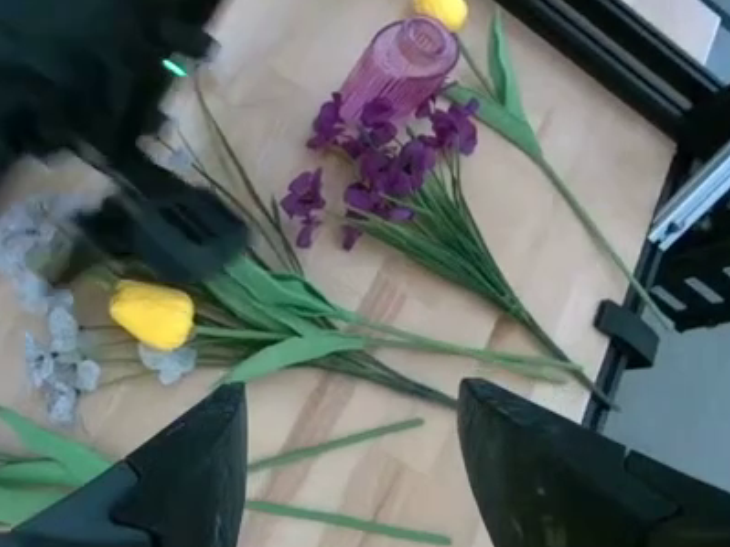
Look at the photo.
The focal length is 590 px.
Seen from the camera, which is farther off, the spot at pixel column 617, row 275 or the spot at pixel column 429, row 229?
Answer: The spot at pixel column 617, row 275, by depth.
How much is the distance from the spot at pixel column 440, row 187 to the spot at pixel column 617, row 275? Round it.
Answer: About 17cm.
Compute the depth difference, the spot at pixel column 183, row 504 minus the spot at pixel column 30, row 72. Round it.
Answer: That's about -12cm.
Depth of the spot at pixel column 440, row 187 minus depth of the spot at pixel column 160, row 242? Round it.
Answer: About 22cm further away.
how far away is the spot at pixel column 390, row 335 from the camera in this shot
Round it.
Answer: Roughly 40cm.
